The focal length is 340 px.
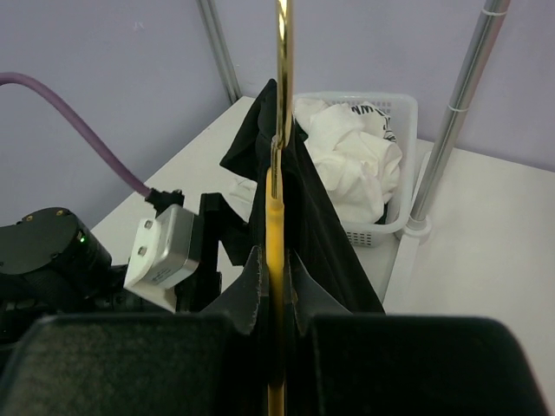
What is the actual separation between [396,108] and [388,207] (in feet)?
0.76

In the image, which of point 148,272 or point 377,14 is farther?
point 377,14

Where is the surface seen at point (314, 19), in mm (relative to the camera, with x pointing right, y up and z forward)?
(67, 389, 681)

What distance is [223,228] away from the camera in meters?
0.30

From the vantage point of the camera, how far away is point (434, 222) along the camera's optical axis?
1.959ft

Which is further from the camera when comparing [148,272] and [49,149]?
[49,149]

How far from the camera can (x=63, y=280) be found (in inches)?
9.14

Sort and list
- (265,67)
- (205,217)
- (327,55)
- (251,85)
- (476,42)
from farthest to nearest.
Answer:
(251,85) → (265,67) → (327,55) → (476,42) → (205,217)

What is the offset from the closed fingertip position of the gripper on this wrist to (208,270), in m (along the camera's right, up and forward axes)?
(-0.059, -0.030, 0.134)

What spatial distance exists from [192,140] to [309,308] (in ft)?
3.02

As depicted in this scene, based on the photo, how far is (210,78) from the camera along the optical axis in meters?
0.91

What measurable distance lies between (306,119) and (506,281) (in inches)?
16.85

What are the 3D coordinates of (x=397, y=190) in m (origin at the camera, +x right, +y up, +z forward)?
(0.190, 0.035, 0.554)

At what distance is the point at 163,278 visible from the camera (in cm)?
21.3

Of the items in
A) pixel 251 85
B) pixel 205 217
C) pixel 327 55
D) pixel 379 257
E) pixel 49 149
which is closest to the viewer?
pixel 205 217

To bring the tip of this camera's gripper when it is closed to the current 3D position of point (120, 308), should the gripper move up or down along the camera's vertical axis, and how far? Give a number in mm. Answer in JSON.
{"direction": "down", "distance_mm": 56}

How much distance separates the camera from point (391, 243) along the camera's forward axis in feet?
1.91

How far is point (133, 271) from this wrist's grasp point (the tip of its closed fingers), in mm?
107

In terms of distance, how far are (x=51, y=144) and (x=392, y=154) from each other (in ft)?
2.07

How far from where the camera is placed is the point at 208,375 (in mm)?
32

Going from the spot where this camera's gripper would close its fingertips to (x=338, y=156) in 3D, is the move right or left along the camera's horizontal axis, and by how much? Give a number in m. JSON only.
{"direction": "right", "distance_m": 0.094}

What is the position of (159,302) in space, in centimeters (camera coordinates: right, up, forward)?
(-8.2, -6.2, 22.8)

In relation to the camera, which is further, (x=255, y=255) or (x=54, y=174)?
(x=54, y=174)

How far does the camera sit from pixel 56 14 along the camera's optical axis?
578 millimetres

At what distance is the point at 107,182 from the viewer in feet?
2.54

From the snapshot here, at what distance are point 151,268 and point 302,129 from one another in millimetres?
527

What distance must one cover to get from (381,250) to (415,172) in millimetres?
190
